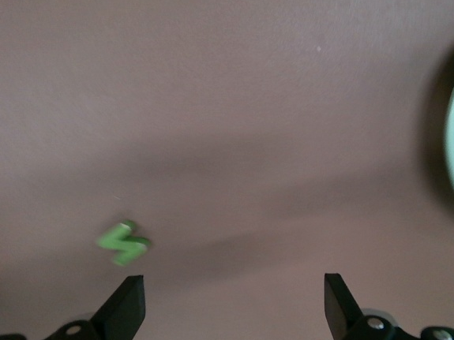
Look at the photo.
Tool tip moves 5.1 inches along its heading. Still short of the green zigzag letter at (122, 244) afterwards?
Nope
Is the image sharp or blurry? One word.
Blurry
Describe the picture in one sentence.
A small green zigzag-shaped piece lies on a plain pinkish-brown surface, with two black gripper fingers at the bottom and part of a pale green object at the right edge.
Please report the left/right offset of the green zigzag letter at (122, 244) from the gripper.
Just about 4.0 inches left.
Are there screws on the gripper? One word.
Yes
